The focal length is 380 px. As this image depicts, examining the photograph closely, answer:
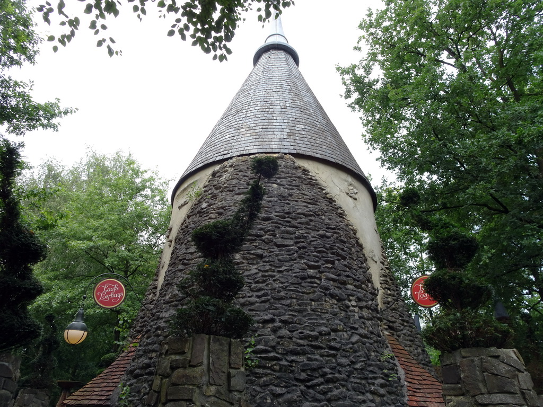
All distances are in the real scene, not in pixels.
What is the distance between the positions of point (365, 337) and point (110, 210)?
43.3ft

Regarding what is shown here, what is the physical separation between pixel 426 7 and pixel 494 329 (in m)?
11.1

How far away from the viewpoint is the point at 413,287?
8.00 meters

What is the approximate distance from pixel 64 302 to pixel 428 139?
13.4m

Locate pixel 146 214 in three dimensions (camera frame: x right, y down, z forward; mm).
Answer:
(-5370, 490, 16516)

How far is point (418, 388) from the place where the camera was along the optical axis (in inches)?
251

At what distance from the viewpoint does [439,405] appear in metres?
6.13

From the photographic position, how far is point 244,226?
579cm

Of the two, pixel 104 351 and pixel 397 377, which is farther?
pixel 104 351

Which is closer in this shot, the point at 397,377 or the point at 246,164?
the point at 397,377

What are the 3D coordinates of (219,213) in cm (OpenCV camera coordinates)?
(-98, 18, 718)

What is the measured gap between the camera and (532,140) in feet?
26.7

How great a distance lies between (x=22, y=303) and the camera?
18.3 feet

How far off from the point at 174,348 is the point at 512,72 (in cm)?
1158

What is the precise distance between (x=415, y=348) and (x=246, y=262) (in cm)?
406

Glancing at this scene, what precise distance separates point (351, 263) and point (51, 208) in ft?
47.4

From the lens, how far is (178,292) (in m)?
6.57

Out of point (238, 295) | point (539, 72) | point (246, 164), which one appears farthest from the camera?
point (539, 72)

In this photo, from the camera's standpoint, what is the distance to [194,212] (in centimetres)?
767

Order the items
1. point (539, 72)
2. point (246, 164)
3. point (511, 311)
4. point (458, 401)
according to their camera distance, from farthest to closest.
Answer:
point (511, 311)
point (539, 72)
point (246, 164)
point (458, 401)

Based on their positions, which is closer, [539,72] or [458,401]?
[458,401]

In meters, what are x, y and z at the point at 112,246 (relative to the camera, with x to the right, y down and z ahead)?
(-6.38, 1.73, 15.38)

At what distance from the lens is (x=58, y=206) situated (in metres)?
16.7
